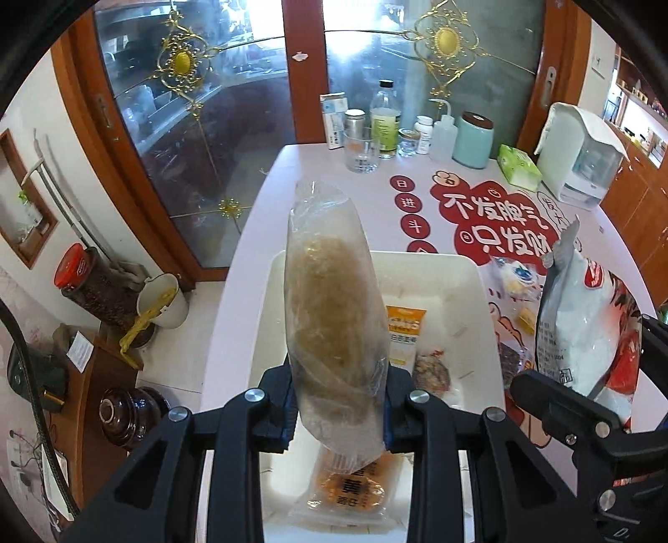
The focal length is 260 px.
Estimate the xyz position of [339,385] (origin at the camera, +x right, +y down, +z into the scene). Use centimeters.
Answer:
(0.2, 3.5, 8.4)

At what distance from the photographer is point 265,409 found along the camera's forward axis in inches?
2.90

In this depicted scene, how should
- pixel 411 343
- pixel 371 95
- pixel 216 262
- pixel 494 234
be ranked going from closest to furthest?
pixel 411 343, pixel 494 234, pixel 371 95, pixel 216 262

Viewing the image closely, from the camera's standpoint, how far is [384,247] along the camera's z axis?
0.40 meters

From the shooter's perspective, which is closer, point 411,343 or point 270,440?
point 270,440

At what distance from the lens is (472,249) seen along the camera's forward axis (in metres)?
0.39

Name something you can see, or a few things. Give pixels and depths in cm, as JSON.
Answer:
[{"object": "orange-printed packet", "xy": [346, 493], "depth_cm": 17.9}, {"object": "white tray", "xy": [455, 267], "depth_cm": 28.5}]

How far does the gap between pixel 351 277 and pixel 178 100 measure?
0.82m

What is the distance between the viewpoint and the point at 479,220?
1.420 feet

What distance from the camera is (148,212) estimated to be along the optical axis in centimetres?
82.2

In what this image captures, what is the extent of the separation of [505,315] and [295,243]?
0.36 m

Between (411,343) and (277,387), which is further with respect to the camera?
(411,343)

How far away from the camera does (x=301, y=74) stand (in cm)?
45.5

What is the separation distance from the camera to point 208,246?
1053 millimetres

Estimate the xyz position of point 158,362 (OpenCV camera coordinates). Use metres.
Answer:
(-0.847, 0.387, 1.002)

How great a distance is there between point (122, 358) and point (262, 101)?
1134 mm

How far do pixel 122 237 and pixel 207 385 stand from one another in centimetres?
103.0

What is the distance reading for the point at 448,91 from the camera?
47.7cm
